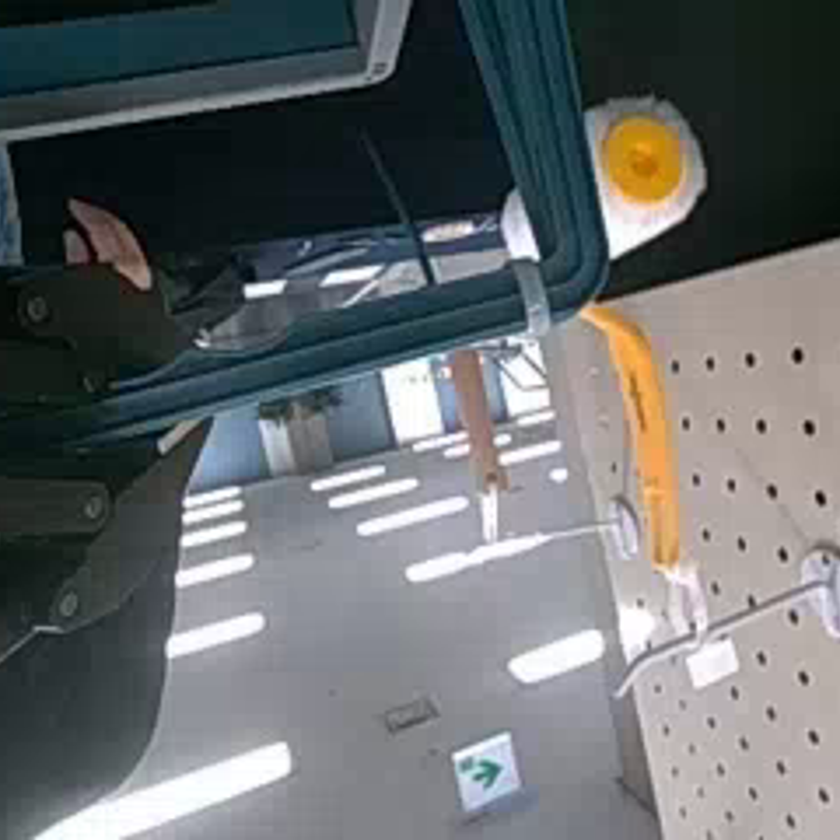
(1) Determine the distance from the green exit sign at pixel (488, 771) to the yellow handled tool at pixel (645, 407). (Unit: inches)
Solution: The direct distance between the green exit sign at pixel (488, 771) and the yellow handled tool at pixel (645, 407) works out to 111.4 inches.
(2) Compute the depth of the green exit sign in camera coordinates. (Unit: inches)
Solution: Measured from the camera, the green exit sign is 109.9 inches away.
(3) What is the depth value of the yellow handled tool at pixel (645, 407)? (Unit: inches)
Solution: In this image, the depth of the yellow handled tool at pixel (645, 407) is roughly 10.8 inches.
